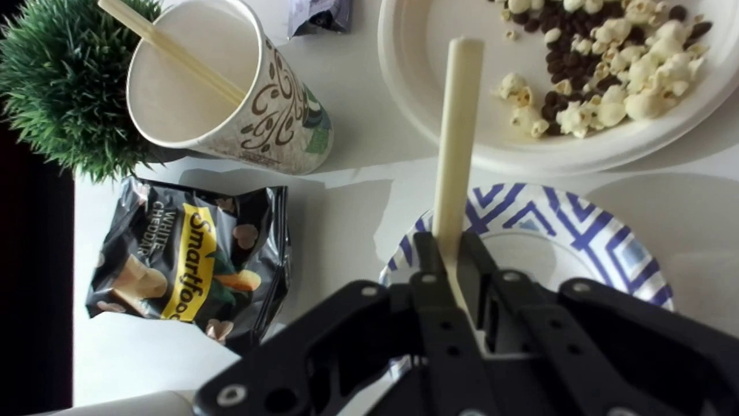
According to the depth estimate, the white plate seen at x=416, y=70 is 12 inches from the camera.
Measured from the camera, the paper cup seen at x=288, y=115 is 10 inches away.
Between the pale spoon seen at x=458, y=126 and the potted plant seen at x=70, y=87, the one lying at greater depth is the potted plant.
